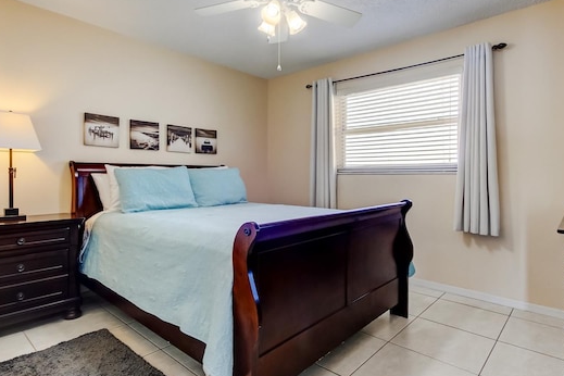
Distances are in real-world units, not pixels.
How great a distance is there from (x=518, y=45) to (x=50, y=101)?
4020 millimetres

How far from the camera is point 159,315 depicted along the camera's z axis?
74.7 inches

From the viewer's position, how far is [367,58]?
11.9 ft

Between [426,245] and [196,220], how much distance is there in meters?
2.35

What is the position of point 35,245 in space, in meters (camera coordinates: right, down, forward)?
(-1.77, 0.40, 2.37)

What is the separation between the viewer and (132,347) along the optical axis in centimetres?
217

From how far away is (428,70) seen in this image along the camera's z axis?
3186 millimetres

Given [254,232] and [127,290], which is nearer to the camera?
[254,232]

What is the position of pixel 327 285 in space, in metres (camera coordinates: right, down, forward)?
(0.26, 0.55, 1.90)

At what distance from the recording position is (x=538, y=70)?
261 centimetres

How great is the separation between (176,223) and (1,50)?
6.76 ft

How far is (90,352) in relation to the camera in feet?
6.83

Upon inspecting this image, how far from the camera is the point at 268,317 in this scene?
5.10 feet

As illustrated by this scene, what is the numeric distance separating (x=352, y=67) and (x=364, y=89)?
31cm

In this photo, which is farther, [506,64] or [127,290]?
[506,64]

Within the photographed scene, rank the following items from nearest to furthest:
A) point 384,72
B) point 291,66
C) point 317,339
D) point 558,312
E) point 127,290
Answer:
point 317,339, point 127,290, point 558,312, point 384,72, point 291,66

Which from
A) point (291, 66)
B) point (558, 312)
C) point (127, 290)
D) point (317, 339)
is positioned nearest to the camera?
point (317, 339)

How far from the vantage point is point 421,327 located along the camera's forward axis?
8.10 ft

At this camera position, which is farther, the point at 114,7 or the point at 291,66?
the point at 291,66

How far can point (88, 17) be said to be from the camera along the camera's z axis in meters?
2.85

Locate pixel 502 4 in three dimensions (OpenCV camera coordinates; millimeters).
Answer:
(1806, -1501, 2584)

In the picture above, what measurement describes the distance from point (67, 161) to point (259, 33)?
6.96 ft

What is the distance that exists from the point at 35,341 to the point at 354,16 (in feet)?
10.0
